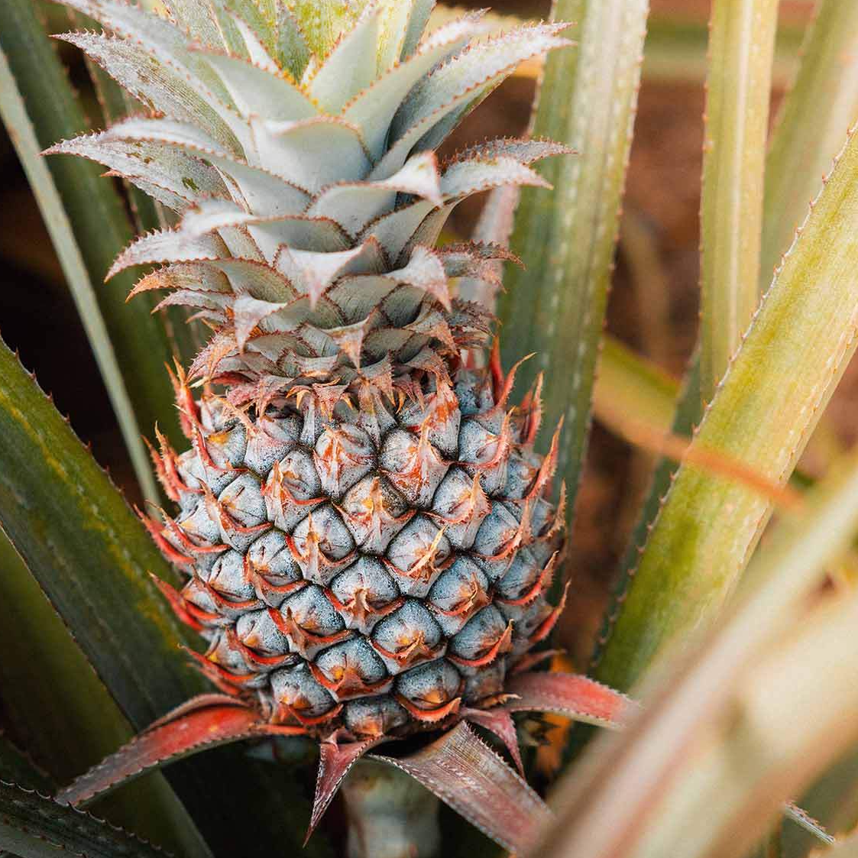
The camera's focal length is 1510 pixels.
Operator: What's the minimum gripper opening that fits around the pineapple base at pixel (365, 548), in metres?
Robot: 0.104
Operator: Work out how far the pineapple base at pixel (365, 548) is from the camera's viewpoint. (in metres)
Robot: 0.394
